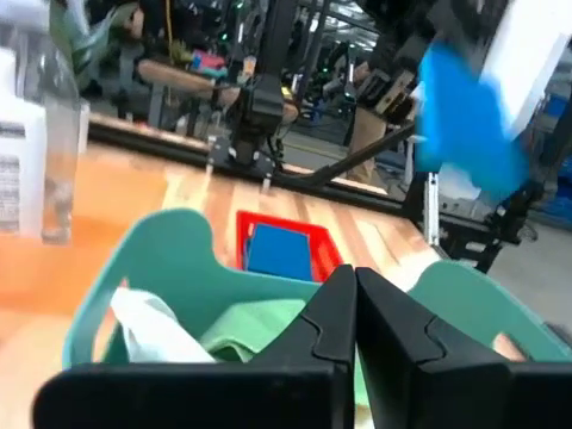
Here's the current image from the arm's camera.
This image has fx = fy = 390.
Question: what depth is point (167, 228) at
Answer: ~27.0 centimeters

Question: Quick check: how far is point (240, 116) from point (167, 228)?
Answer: ~47.7 centimeters

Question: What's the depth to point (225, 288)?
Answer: ~30.8 centimeters

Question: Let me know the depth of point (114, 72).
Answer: ~408.0 centimeters

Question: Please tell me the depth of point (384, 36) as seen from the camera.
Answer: ~35.1 centimeters

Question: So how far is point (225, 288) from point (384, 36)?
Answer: ~26.6 centimeters

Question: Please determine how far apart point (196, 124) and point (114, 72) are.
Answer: ~186.8 centimeters

